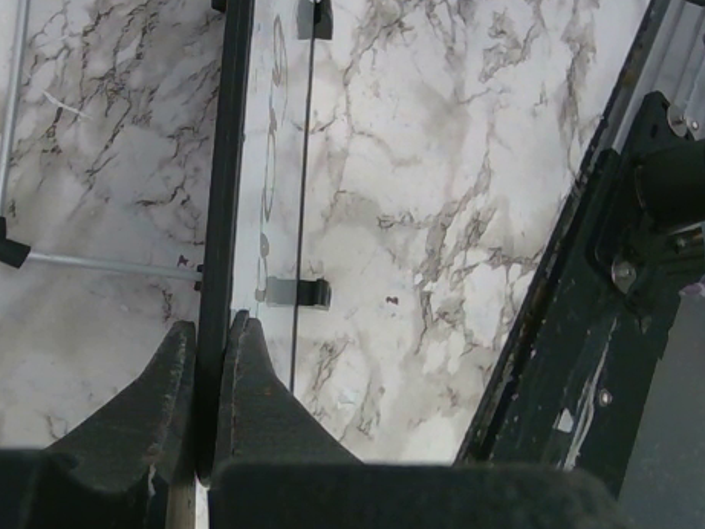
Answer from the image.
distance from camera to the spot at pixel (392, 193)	41.6 cm
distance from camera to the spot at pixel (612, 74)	59.9 cm
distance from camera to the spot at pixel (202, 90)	33.7 cm
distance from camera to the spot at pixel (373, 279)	39.7 cm
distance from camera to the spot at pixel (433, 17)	46.5 cm
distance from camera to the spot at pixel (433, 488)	3.4 cm
